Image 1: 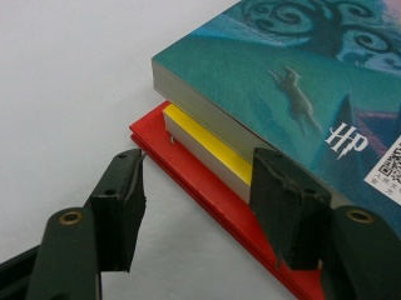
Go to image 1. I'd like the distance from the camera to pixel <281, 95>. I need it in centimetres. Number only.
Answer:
11.4
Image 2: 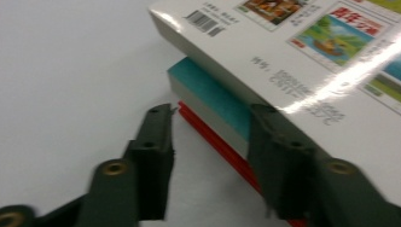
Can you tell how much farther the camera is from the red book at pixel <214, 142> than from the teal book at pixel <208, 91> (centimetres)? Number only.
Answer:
4.3
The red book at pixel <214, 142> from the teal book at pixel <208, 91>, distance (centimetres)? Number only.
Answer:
5.1
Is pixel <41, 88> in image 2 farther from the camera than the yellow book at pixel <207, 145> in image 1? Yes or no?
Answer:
Yes
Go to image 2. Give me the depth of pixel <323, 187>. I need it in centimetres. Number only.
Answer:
6.3
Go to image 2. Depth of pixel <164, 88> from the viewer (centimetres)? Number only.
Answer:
18.8
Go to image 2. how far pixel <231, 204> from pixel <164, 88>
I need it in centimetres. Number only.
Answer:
9.2
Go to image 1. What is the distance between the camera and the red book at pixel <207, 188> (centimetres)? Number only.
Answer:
13.0
